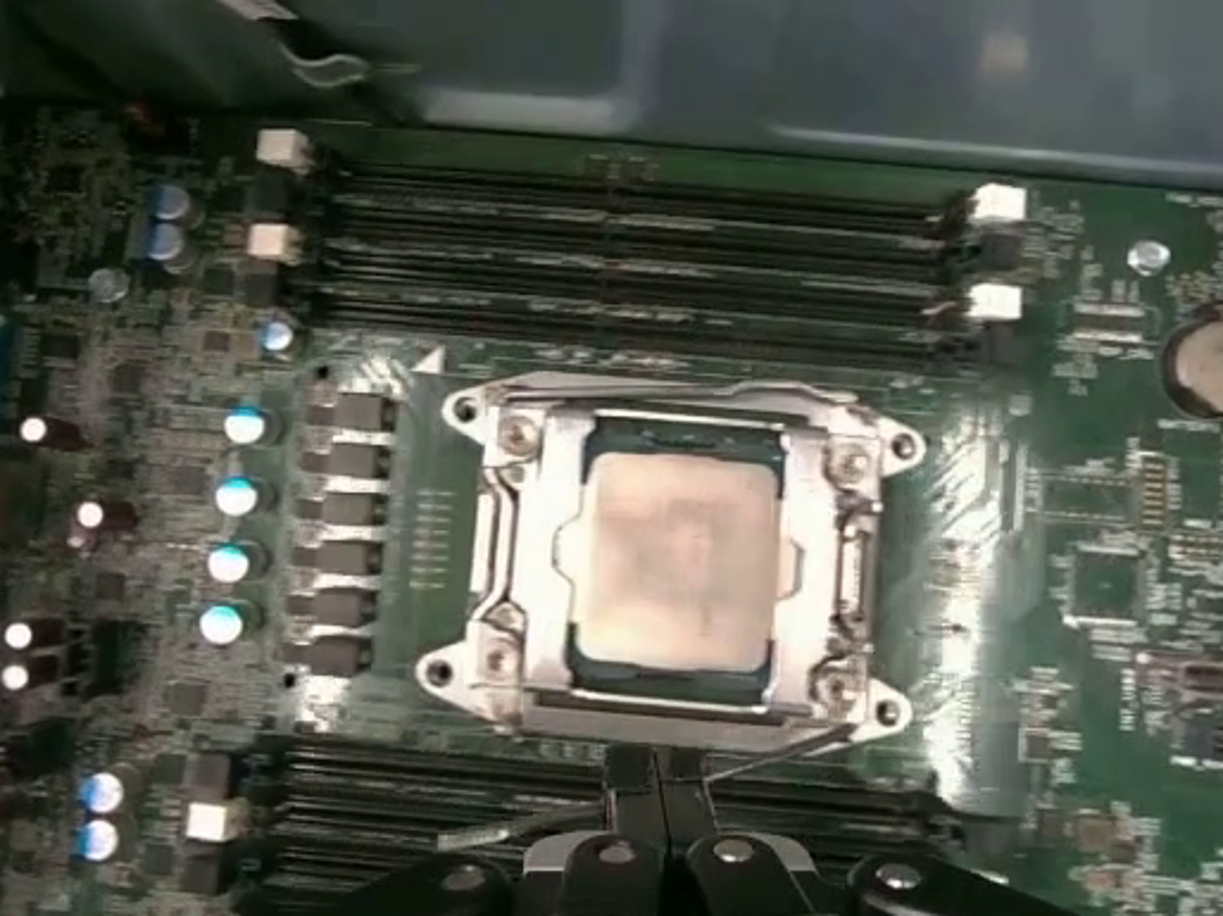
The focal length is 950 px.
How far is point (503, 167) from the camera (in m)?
0.209
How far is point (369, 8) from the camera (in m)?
0.173
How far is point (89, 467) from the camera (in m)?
0.203
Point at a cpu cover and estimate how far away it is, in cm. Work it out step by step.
Location: (519, 560)
Edges: (477, 550), (873, 575)
Apparent size = sqrt((873 - 477)^2 + (575 - 550)^2) = 397 px
True size ≈ 8.2 cm
Distance = focal length * true size / apparent size = 950 * 8.2 / 397 = 19.6 cm
